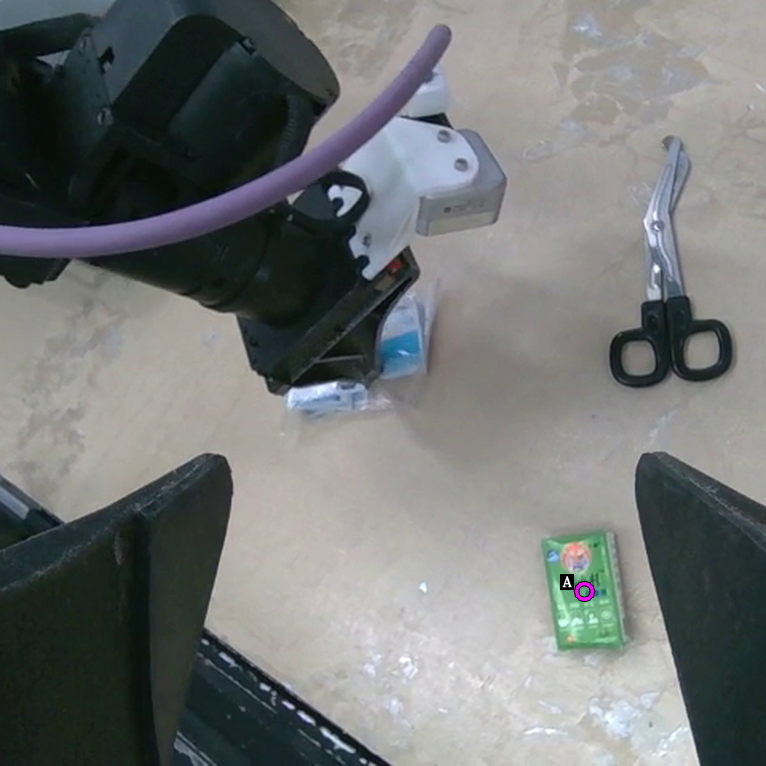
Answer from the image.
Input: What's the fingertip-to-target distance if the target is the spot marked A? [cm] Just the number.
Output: 22.6
